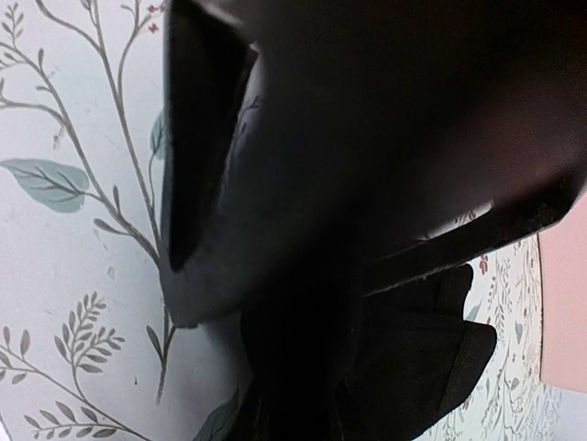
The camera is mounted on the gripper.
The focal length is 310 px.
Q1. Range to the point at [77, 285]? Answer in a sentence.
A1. The depth of the point at [77, 285] is 76 millimeters.

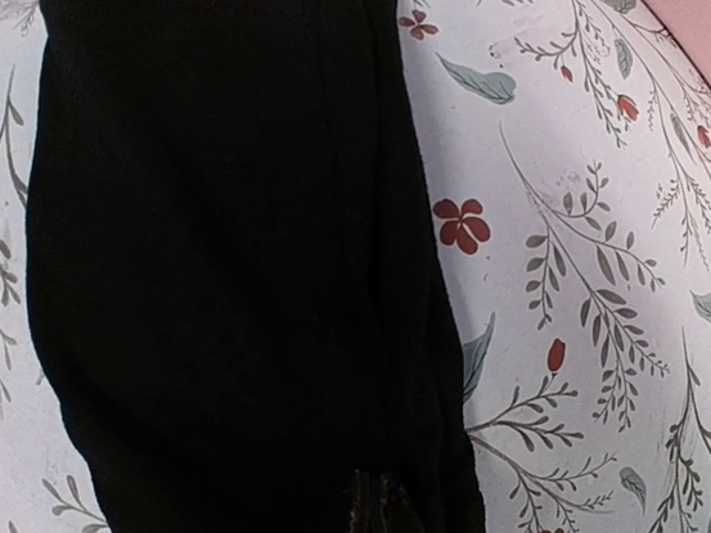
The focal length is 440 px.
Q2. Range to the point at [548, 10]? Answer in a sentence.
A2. The depth of the point at [548, 10] is 140 millimeters.

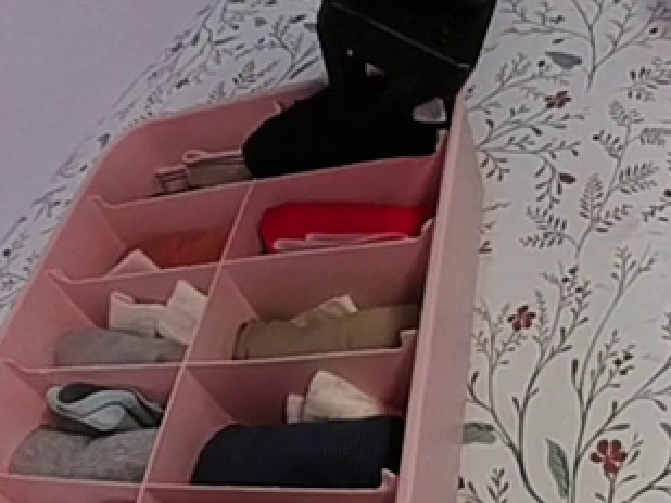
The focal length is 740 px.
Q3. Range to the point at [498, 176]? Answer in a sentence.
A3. The depth of the point at [498, 176] is 429 millimeters.

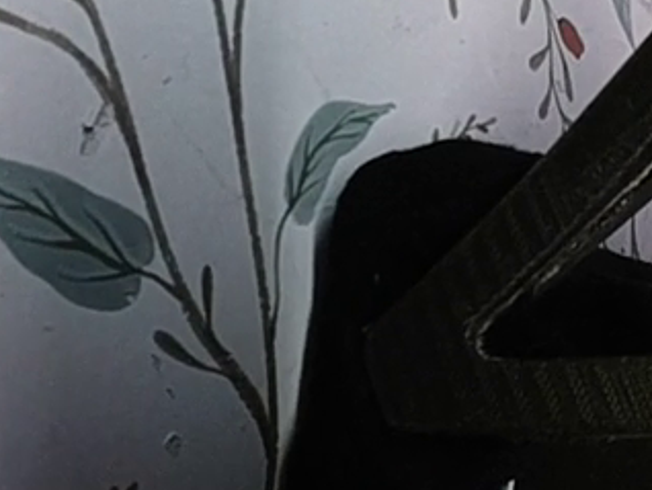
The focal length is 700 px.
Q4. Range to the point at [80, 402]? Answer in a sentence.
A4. The depth of the point at [80, 402] is 89 millimeters.

